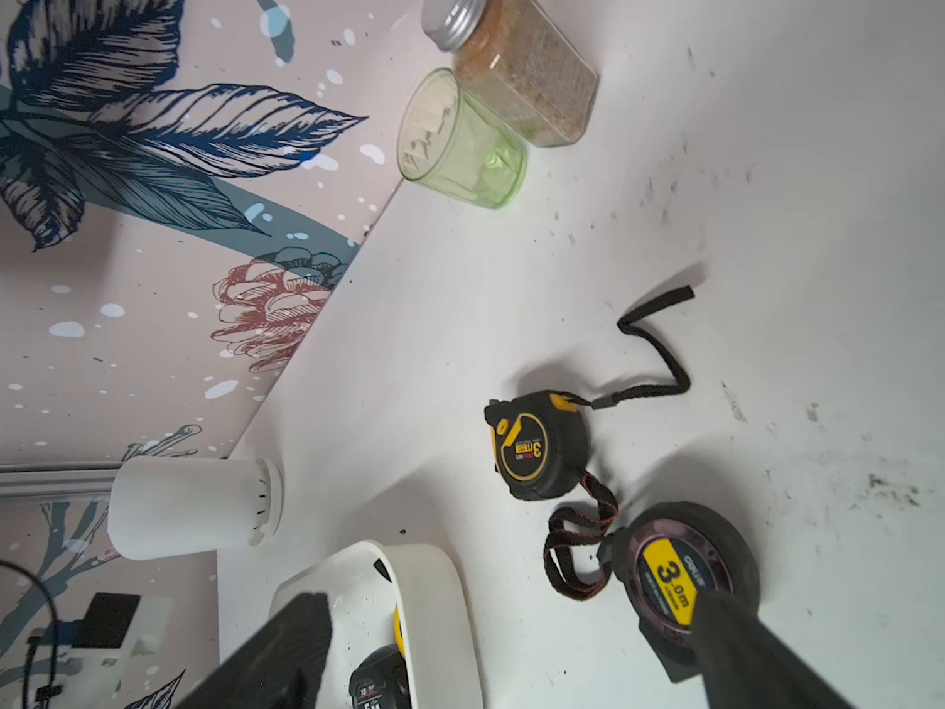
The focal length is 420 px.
Lining the jaws up with the metal-capped spice jar at pixel (x=517, y=64) requires a translation of 0.2 cm right and 12.8 cm up.
Measured along the approach axis, the fingertips are short of the metal-capped spice jar at pixel (x=517, y=64) by 23.3 cm.
